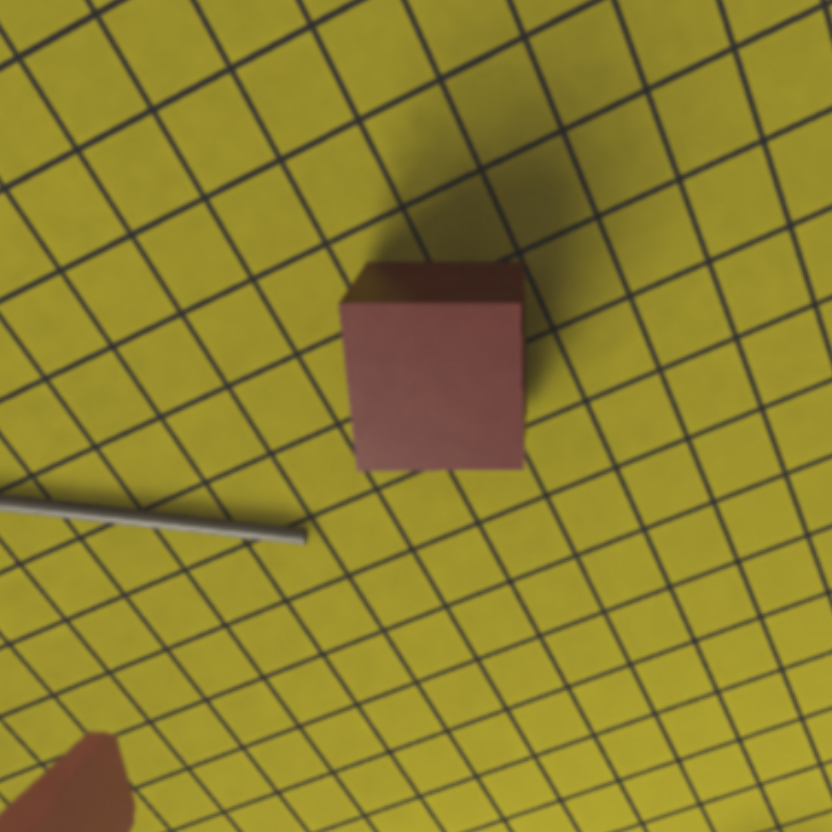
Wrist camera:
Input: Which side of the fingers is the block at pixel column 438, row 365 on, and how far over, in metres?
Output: Should be 0.028 metres left.
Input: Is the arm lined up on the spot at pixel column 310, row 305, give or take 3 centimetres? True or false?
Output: false
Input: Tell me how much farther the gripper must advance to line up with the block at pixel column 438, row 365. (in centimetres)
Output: It's 10.7 centimetres.
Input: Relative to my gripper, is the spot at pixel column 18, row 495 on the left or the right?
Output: Left, no doubt.
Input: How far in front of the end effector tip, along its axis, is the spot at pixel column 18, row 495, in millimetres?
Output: Approximately 141 millimetres.
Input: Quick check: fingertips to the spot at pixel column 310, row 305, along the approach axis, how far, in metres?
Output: Roughly 0.143 metres.
